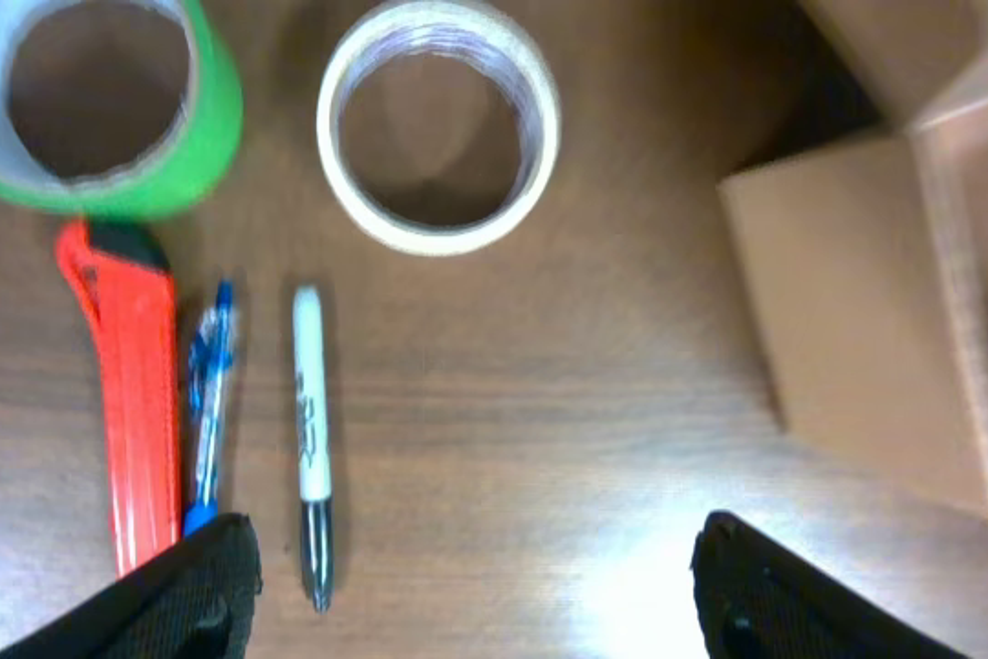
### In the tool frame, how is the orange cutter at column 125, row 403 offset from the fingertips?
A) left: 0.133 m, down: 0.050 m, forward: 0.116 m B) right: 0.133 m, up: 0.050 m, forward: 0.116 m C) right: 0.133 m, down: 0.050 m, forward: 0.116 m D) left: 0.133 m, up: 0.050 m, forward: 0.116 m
A) left: 0.133 m, down: 0.050 m, forward: 0.116 m

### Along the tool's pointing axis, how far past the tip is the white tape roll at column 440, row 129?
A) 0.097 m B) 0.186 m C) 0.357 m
B) 0.186 m

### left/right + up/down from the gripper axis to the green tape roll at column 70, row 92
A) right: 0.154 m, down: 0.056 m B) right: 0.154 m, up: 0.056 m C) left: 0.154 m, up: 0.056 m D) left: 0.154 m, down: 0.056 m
C) left: 0.154 m, up: 0.056 m

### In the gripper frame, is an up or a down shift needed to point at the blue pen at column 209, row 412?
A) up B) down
B) down

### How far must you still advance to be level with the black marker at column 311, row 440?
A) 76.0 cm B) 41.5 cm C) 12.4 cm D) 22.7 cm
C) 12.4 cm

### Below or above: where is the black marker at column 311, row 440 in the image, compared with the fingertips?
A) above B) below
A) above

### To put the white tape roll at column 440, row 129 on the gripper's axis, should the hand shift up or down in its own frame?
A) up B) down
A) up

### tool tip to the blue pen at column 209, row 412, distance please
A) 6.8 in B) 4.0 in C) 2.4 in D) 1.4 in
A) 6.8 in

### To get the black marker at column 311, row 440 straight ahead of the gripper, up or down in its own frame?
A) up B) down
B) down

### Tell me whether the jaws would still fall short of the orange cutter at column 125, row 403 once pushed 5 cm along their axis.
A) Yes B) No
A) Yes

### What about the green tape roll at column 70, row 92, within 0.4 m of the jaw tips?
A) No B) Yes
B) Yes

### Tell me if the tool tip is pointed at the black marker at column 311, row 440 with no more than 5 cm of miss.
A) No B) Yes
A) No

